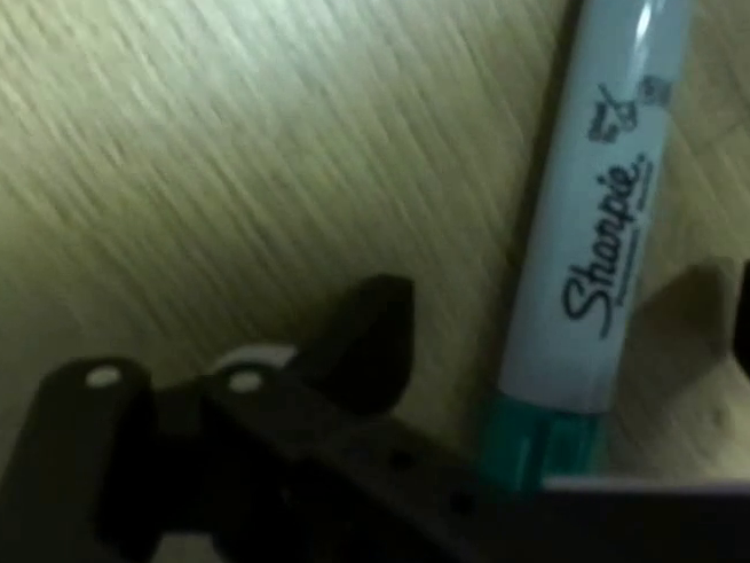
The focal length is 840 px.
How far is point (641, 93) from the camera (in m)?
0.145
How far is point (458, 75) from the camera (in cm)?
15.1
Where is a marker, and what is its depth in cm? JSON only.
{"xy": [602, 165], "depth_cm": 14.5}
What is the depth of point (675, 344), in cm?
16.8
